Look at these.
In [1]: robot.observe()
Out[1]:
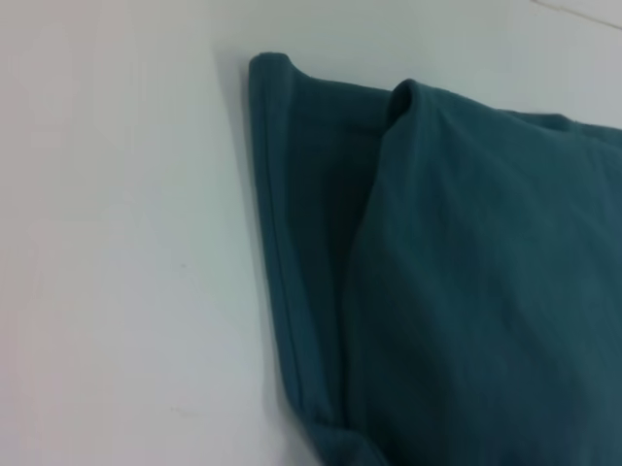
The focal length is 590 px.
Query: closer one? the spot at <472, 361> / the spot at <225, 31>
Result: The spot at <472, 361>.
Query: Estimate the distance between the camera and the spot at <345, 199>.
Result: Approximately 9.5 in.
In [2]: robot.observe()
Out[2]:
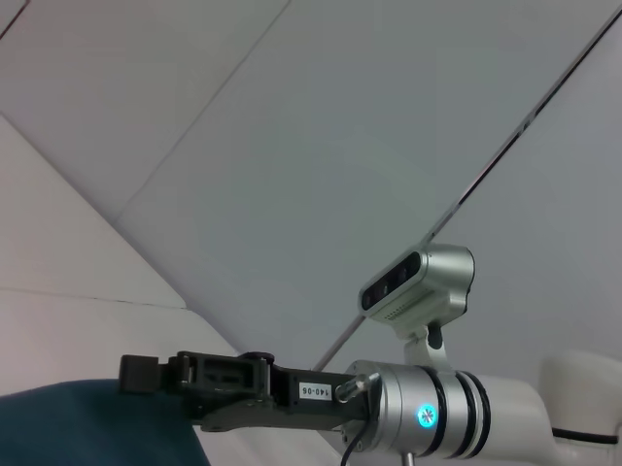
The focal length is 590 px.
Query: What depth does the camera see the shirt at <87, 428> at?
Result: Approximately 14.4 in.
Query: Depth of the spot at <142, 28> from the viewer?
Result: Approximately 36.0 in.
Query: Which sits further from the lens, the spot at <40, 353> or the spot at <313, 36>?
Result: The spot at <313, 36>.
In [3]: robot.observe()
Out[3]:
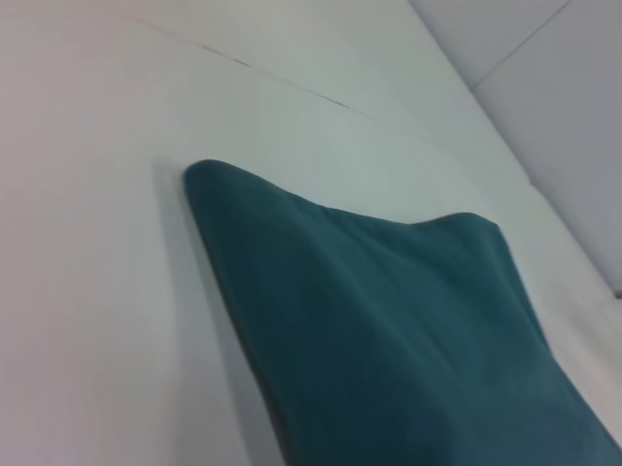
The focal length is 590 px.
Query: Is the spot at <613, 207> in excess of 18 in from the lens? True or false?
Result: True.
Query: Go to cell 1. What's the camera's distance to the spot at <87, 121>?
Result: Approximately 8.2 in.
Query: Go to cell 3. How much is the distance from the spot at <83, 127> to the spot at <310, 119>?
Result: Approximately 8.3 in.
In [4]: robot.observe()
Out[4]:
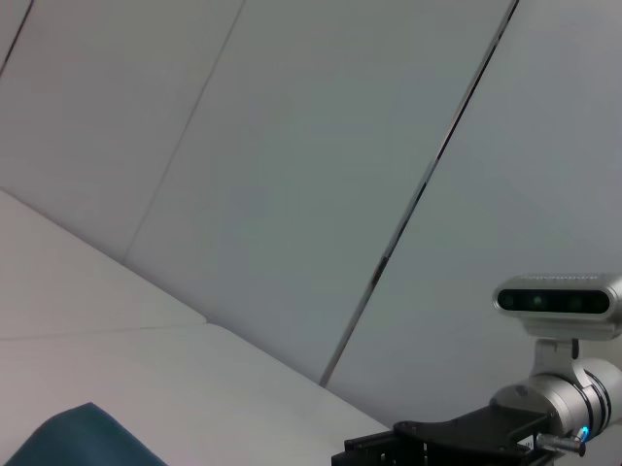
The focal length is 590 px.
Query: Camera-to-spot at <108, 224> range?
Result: Approximately 37.8 in.
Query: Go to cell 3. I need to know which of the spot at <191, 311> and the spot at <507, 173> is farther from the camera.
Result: The spot at <507, 173>.
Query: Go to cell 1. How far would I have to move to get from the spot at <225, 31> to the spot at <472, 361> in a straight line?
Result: Approximately 6.6 in.
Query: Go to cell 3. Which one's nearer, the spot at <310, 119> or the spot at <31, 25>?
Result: The spot at <31, 25>.
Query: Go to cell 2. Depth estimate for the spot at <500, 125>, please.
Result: Approximately 28.9 in.
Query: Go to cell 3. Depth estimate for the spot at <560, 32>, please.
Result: Approximately 33.3 in.
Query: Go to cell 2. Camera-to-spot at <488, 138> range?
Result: Approximately 29.0 in.
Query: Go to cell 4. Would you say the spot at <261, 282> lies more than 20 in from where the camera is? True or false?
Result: True.
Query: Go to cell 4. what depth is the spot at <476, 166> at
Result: Approximately 30.2 in.
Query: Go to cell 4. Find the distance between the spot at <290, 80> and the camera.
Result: Approximately 33.9 in.
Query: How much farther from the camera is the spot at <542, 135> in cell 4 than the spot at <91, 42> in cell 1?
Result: 20.5 in.
